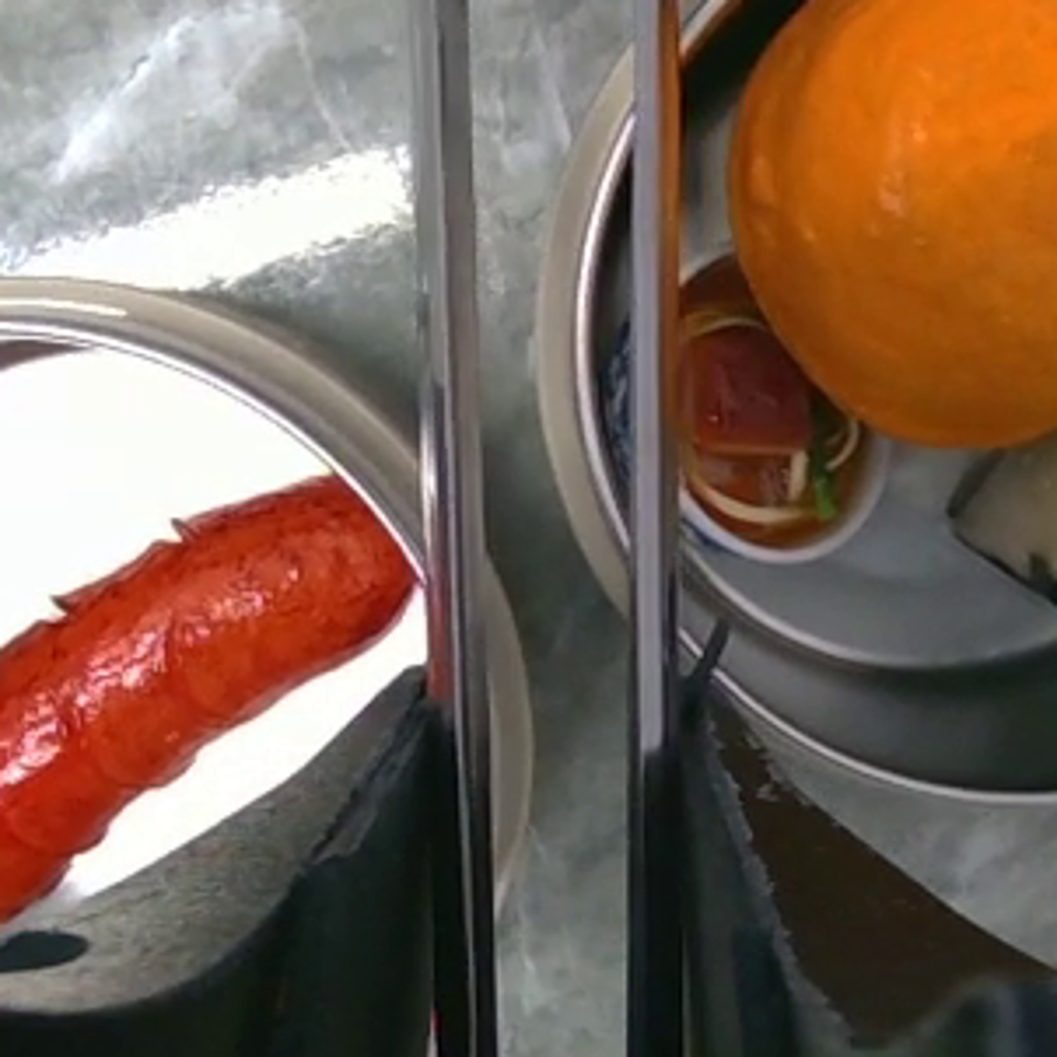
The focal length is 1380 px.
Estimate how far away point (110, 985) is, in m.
0.066
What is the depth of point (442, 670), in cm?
13.8
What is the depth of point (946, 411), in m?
0.165
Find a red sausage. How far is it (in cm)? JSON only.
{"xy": [92, 708], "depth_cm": 17.6}
